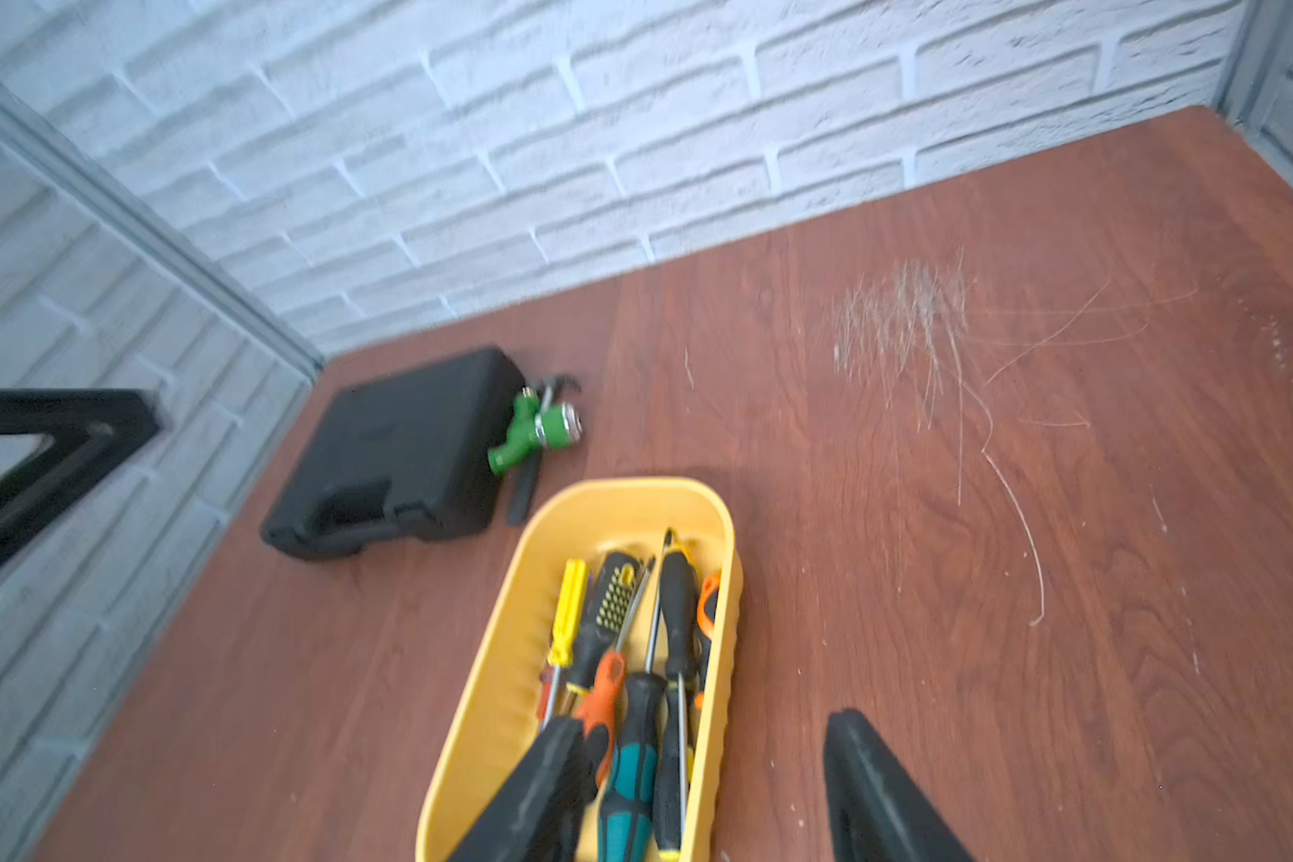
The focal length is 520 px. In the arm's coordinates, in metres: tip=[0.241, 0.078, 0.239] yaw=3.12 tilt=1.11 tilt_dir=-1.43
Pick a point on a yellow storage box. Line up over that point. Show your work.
Yellow storage box: pixel (605, 514)
Going straight down, the gripper lands at: (847, 815)
Error right in the picture ≈ -0.155 m
Error up in the picture ≈ 0.180 m
Picture right, in the arm's axes = (cos(yaw), sin(yaw)) = (cos(3.12), sin(3.12)) = (-1.000, 0.022)
Picture up, in the arm's axes = (-sin(yaw), cos(yaw)) = (-0.022, -1.000)
Move = error right · picture right + error up · picture up = -0.155 · (-1.000, 0.022) + 0.180 · (-0.022, -1.000) = (0.151, -0.183) m
New position = tip + move = (0.241, 0.078) + (0.151, -0.183) = (0.392, -0.105) m
Length of the move = √(0.151² + (-0.183)²) = 0.237 m
Lined up to begin with (within 0.02 m)? 0.237 ≥ 0.02, so no
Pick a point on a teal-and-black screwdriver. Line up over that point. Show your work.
Teal-and-black screwdriver: pixel (625, 814)
Going straight down, the gripper lands at: (847, 815)
Error right in the picture ≈ -0.116 m
Error up in the picture ≈ -0.001 m
Picture right, in the arm's axes = (cos(yaw), sin(yaw)) = (cos(3.12), sin(3.12)) = (-1.000, 0.022)
Picture up, in the arm's axes = (-sin(yaw), cos(yaw)) = (-0.022, -1.000)
Move = error right · picture right + error up · picture up = -0.116 · (-1.000, 0.022) + (-0.001) · (-0.022, -1.000) = (0.116, -0.002) m
New position = tip + move = (0.241, 0.078) + (0.116, -0.002) = (0.357, 0.076) m
Length of the move = √(0.116² + (-0.002)²) = 0.116 m
Lined up to begin with (within 0.02 m)? 0.116 ≥ 0.02, so no
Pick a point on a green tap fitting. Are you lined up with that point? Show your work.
Green tap fitting: pixel (543, 429)
Going straight down, the gripper lands at: (847, 815)
Error right in the picture ≈ -0.239 m
Error up in the picture ≈ 0.285 m
Picture right, in the arm's axes = (cos(yaw), sin(yaw)) = (cos(3.12), sin(3.12)) = (-1.000, 0.022)
Picture up, in the arm's axes = (-sin(yaw), cos(yaw)) = (-0.022, -1.000)
Move = error right · picture right + error up · picture up = -0.239 · (-1.000, 0.022) + 0.285 · (-0.022, -1.000) = (0.233, -0.290) m
New position = tip + move = (0.241, 0.078) + (0.233, -0.290) = (0.474, -0.212) m
Length of the move = √(0.233² + (-0.290)²) = 0.372 m
Lined up (within 0.02 m)? 0.372 ≥ 0.02, so no
